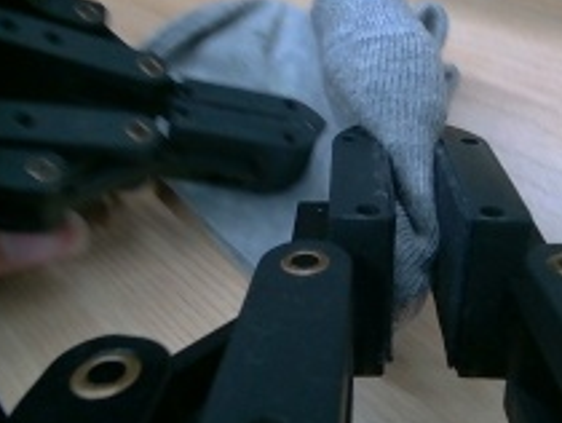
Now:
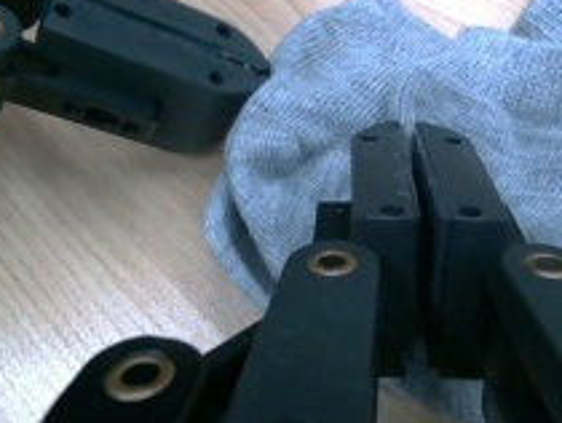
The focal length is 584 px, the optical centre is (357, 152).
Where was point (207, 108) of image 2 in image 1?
moved
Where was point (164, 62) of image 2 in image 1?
moved
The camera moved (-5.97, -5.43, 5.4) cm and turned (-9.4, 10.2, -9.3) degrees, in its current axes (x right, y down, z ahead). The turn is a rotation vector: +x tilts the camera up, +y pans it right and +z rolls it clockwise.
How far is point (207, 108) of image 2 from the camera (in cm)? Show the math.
In image 1: it moved, so can't triangulate
Depth by eye ~ 10.6 cm
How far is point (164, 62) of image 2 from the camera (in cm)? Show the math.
In image 1: it moved, so can't triangulate
Depth by eye ~ 10.1 cm
